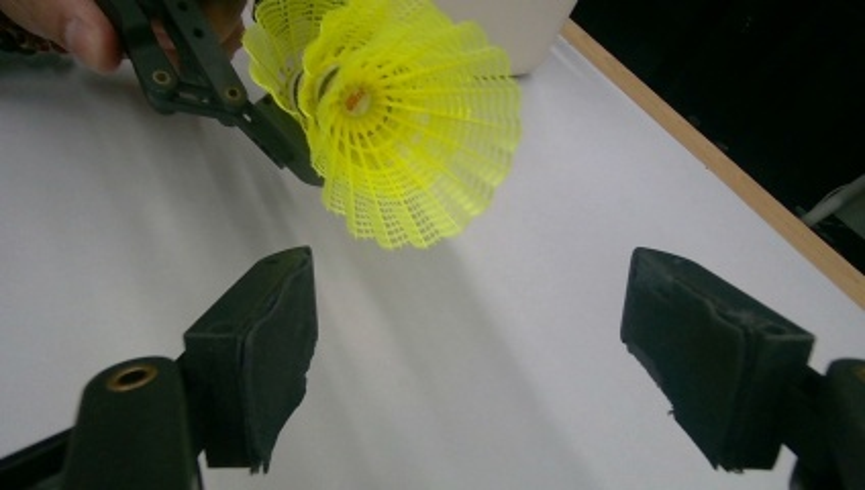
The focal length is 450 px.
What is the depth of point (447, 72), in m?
0.160
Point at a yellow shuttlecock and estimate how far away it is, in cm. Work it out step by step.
Location: (406, 99)
Endpoints: (304, 124), (519, 124)
Apparent size = 519 - 304 = 215 px
Real size ≈ 7.6 cm
Depth = focal length × real size / apparent size = 450 × 7.6 / 215 = 15.9 cm
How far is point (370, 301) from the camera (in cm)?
22.1
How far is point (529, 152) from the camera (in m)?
0.339
